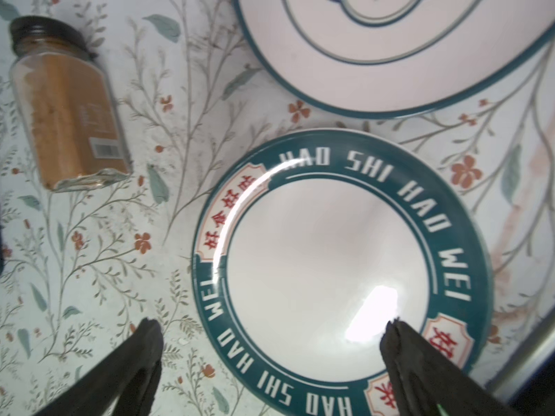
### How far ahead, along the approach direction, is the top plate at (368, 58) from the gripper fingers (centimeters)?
9.3 centimeters

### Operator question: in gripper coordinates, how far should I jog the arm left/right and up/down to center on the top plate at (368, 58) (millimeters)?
right by 55 millimeters, up by 97 millimeters

